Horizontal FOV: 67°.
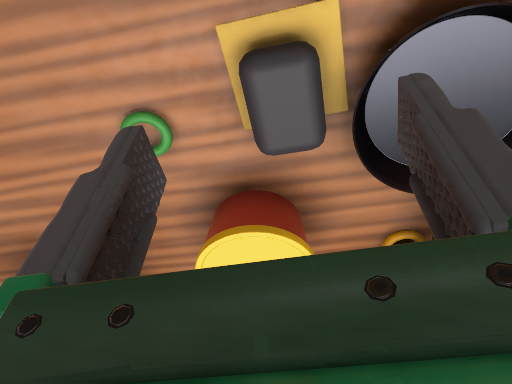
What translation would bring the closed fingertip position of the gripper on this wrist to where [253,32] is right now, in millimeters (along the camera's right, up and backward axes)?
(-8, 94, -135)

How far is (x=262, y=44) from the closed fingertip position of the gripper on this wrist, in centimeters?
16.5

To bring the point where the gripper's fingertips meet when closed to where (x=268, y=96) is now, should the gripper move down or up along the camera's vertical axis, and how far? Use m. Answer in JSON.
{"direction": "up", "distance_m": 0.047}

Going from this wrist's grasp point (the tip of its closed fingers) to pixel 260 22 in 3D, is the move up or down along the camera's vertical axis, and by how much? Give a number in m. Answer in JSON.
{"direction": "up", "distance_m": 0.100}

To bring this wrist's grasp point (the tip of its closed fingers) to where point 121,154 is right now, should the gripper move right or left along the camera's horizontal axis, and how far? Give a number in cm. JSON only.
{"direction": "left", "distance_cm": 5.2}

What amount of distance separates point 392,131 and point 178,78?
0.607 ft

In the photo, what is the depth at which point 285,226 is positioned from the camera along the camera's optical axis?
34.9 cm

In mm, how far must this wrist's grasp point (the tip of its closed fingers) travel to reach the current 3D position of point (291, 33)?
165

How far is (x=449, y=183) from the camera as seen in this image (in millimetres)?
92

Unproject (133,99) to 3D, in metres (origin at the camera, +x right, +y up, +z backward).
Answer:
(-0.103, 0.078, -0.327)

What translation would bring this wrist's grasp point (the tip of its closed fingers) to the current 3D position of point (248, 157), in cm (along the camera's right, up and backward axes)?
(-1.3, 0.9, -21.0)

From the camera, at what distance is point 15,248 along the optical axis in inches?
17.83

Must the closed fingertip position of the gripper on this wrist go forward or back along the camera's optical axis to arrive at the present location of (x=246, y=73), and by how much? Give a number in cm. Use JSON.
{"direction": "forward", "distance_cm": 12.7}

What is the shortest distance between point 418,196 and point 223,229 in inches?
9.51

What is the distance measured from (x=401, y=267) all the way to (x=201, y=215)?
35.8 centimetres

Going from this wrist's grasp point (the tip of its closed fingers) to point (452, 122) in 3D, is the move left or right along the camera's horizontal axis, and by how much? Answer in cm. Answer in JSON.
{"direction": "right", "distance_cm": 4.8}

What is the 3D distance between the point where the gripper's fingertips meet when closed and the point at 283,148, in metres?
0.17

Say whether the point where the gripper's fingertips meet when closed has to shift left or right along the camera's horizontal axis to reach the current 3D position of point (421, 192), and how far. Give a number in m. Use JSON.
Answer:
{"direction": "right", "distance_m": 0.046}

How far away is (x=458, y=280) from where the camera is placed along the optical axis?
0.06 m

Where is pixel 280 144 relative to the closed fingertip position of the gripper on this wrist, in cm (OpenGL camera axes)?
(1.4, 1.5, -16.1)
